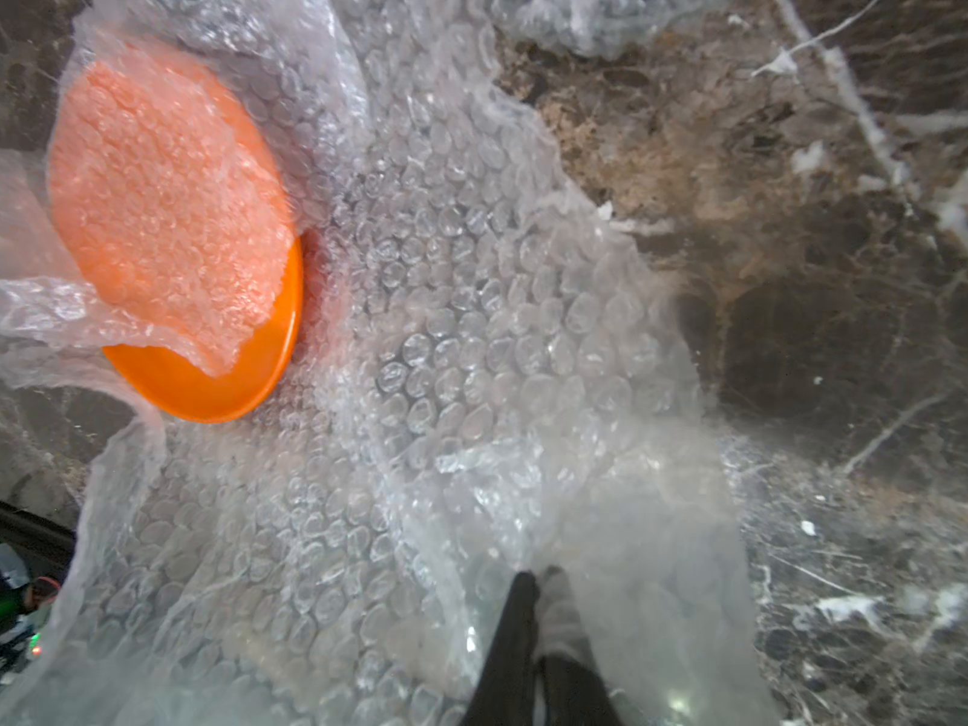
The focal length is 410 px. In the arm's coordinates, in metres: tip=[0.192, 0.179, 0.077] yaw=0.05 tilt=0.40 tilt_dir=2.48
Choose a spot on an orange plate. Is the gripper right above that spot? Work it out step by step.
Orange plate: at (211, 389)
Where the gripper would land: (595, 463)
Offset right in the picture ≈ -0.183 m
Offset up in the picture ≈ 0.014 m
Picture right, in the arm's axes = (cos(yaw), sin(yaw)) = (cos(0.05), sin(0.05)) = (0.999, 0.050)
Picture up, in the arm's axes = (-sin(yaw), cos(yaw)) = (-0.050, 0.999)
Move = offset right · picture right + offset up · picture up = -0.183 · (0.999, 0.050) + 0.014 · (-0.050, 0.999) = (-0.184, 0.005) m
Target = tip + move = (0.192, 0.179) + (-0.184, 0.005) = (0.008, 0.184) m
Length of the move = √((-0.184)² + 0.005²) = 0.184 m
Lined up (within 0.02 m)? 0.184 ≥ 0.02, so no
